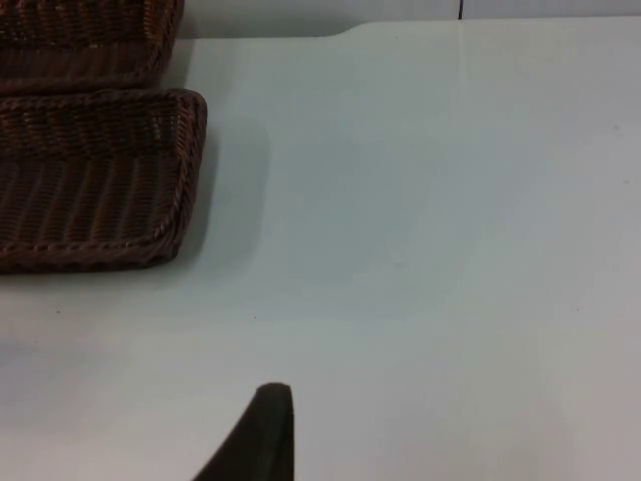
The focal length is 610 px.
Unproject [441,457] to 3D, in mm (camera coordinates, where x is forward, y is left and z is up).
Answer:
(391, -78, -127)

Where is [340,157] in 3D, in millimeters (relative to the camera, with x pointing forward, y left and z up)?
(579, -20, 95)

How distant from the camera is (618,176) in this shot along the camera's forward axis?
0.54 m

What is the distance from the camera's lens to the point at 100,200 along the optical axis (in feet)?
1.79

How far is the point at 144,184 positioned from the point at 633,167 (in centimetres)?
43.5

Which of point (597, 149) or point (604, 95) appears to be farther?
point (604, 95)

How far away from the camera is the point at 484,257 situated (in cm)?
49.1

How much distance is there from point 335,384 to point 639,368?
208 millimetres

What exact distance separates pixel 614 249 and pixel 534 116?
0.562 feet

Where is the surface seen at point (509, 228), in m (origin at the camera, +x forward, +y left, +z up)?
(0.508, -0.157, 0.024)

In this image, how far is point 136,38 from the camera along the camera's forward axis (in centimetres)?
70.7

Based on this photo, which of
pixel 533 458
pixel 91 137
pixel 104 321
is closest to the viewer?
pixel 533 458

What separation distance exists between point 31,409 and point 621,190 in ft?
1.63

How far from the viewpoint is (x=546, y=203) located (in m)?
0.52

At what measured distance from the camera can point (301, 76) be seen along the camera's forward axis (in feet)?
2.19

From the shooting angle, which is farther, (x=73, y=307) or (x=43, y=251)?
(x=73, y=307)

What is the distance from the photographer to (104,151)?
22.91 inches

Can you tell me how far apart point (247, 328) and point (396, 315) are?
0.371 ft

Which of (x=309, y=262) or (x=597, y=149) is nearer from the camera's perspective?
(x=309, y=262)

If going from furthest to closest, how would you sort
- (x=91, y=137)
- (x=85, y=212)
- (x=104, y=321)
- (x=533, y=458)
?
(x=91, y=137), (x=85, y=212), (x=104, y=321), (x=533, y=458)

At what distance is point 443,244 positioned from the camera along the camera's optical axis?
503 millimetres

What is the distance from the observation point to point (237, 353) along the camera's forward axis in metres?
0.45

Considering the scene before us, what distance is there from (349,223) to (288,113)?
0.549 feet
